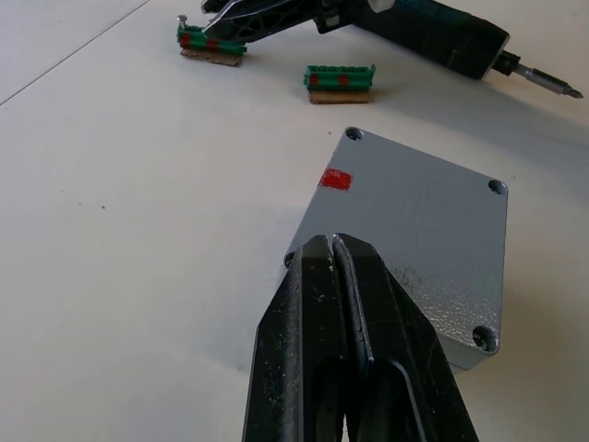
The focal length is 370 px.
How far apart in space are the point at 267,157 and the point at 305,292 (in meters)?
0.161

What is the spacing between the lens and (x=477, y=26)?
0.859ft

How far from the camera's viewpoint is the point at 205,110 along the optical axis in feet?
0.768

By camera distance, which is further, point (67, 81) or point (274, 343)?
point (67, 81)

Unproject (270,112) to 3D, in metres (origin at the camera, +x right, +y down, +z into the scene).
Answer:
(-0.016, -0.071, 0.240)

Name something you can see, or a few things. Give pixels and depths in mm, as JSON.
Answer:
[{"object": "electric screwdriver", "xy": [435, 33], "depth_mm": 273}, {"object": "lid", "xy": [419, 230], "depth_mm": 128}]

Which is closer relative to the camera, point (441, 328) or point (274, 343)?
point (274, 343)

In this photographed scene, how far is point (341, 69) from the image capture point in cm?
24.6

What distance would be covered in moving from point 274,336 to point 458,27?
0.285 meters

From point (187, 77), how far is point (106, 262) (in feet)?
0.470

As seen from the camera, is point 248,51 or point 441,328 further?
point 248,51

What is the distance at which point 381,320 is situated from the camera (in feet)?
0.205

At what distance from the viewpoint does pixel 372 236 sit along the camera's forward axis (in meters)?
0.125

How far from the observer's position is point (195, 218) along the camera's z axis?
0.189 meters

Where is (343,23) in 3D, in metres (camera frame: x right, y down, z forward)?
(0.033, -0.134, 0.246)

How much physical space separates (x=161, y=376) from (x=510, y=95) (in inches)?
12.07

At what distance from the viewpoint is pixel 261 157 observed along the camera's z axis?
21.8 centimetres

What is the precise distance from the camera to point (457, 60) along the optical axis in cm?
27.7
